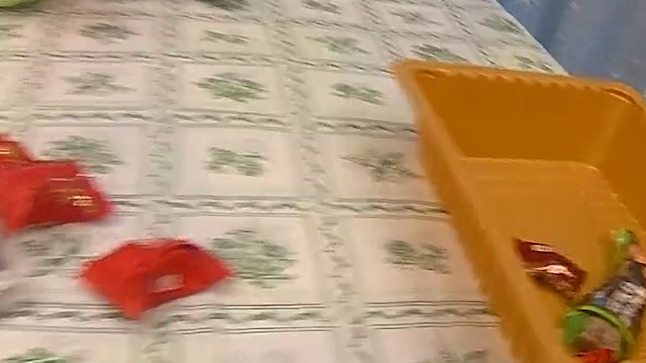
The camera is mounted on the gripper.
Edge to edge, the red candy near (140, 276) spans 3 centimeters.
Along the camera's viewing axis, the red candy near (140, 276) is 31 centimeters out.
